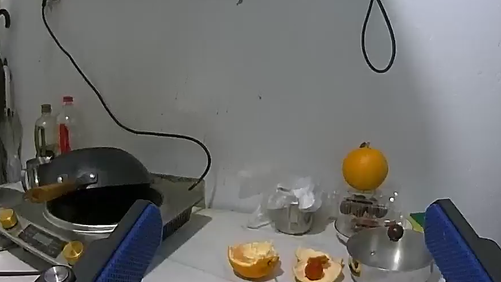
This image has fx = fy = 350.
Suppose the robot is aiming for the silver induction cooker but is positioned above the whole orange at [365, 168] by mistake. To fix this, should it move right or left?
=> left
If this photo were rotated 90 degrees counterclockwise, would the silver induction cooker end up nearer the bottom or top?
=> bottom
